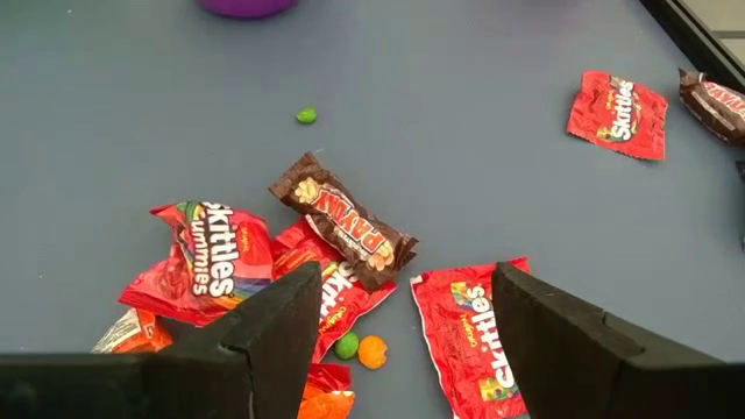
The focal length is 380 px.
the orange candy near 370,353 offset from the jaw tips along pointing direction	6.5 cm
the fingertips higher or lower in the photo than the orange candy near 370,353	higher
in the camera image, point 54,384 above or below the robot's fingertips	below
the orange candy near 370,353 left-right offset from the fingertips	left by 1.3 cm
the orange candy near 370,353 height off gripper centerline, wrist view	down by 8.5 cm
